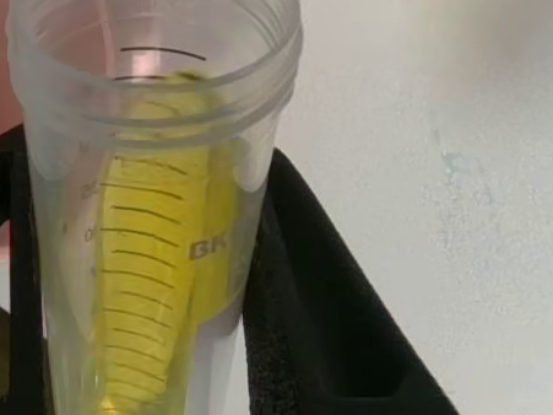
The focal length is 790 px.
### Estimate how far from the lens point column 394, row 71 is.
25 cm

### From where this photo was taken, how far away is point column 548, row 238?
26 cm

### Depth estimate for point column 320, row 70, please.
25 cm

### Between point column 417, row 241 and point column 493, row 19, which is at greater depth?
Point column 417, row 241

### Could you estimate how far point column 302, row 141 is from the camera?
27 cm

### Depth reading at point column 499, row 42?
23 cm

### Report the point-to-point distance between point column 302, row 141 and point column 394, row 71.
4 cm

### Measure the straight-line distance from point column 548, row 238 to point column 499, row 42.
6 cm

